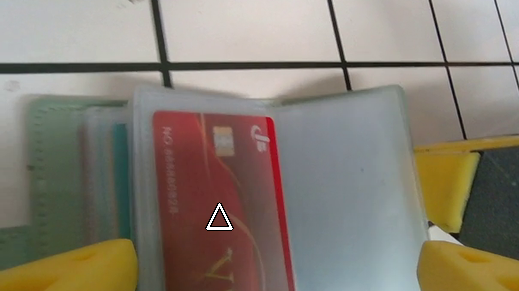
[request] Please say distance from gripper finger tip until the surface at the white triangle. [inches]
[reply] 1.2
